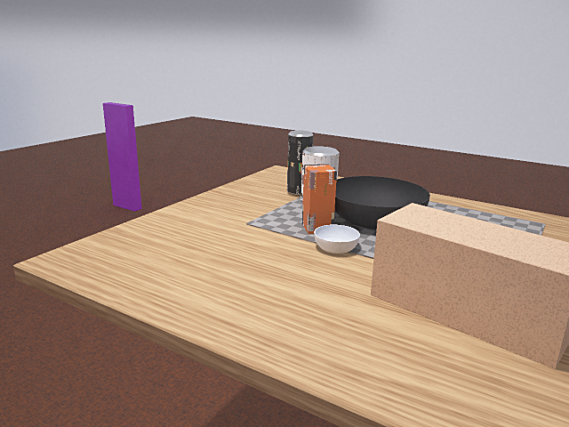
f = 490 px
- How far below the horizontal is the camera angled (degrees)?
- ~20°
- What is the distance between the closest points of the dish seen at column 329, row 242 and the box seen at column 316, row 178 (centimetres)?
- ~2 centimetres
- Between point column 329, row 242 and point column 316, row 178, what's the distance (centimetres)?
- ~12 centimetres
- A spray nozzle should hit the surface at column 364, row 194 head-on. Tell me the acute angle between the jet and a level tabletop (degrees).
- ~41°
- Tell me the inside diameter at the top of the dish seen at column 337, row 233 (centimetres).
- ~7 centimetres
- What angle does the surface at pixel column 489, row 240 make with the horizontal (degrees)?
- ~0°
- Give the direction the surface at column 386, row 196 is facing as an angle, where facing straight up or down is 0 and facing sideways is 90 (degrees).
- ~49°
